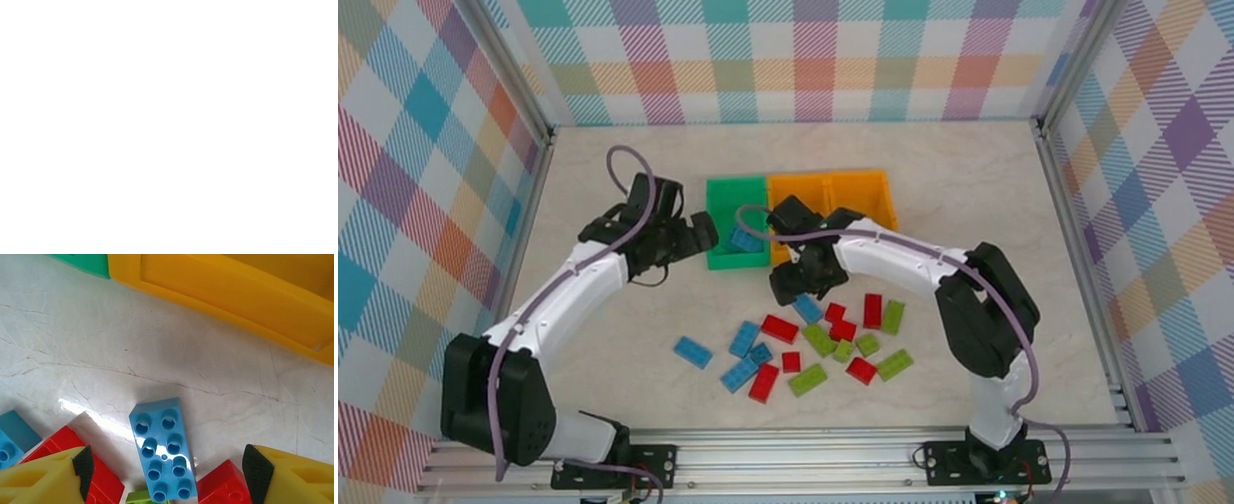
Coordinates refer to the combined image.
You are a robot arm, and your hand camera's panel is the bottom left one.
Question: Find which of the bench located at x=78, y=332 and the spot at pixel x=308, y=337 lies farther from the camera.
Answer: The bench located at x=78, y=332

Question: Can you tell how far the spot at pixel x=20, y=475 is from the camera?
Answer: 6.8cm

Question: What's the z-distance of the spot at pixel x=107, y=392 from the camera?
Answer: 14.3cm

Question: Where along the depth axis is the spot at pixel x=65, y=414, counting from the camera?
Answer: 14.9cm

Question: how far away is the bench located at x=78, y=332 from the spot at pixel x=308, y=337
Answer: 13.1cm

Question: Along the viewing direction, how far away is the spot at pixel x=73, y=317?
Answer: 13.4cm

